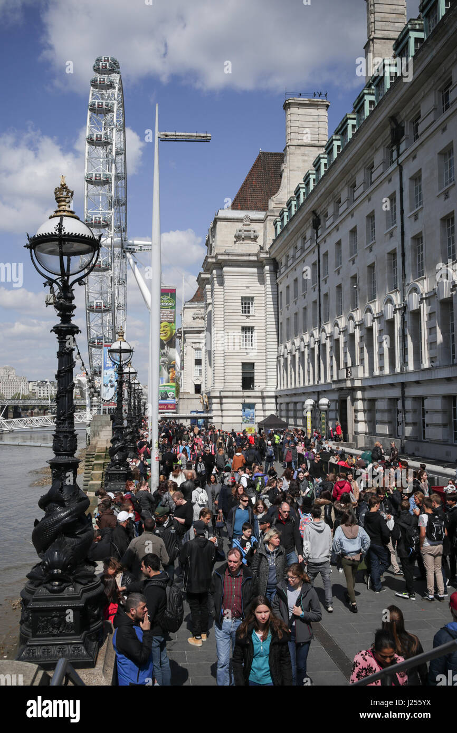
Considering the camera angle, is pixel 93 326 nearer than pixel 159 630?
No

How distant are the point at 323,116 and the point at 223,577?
56.3 meters

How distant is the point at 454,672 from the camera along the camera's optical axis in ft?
14.4

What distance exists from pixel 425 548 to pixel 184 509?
4.01 metres

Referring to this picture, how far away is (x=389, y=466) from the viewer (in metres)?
17.2

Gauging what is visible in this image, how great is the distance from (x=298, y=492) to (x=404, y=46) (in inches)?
843

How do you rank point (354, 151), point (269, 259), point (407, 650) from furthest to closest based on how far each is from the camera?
point (269, 259) > point (354, 151) > point (407, 650)

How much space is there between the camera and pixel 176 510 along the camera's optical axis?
398 inches

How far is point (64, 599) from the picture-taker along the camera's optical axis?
5109 mm

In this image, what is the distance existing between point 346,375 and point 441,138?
14.2 meters

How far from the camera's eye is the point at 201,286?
243 ft

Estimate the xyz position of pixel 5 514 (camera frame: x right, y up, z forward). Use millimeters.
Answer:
(-8134, -5419, 21266)

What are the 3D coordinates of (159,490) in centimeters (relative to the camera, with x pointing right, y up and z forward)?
(-151, -271, 1272)

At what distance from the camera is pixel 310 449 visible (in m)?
25.5

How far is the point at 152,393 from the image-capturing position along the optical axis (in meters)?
16.5

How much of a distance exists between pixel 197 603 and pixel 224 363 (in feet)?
159

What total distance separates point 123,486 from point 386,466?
7.76 metres

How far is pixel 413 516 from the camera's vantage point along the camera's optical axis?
9.79m

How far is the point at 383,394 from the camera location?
2778cm

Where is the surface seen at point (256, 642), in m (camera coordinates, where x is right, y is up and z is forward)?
(0.24, -2.34, 4.94)

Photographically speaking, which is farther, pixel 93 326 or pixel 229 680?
pixel 93 326

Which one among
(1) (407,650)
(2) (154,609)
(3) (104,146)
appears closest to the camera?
(1) (407,650)
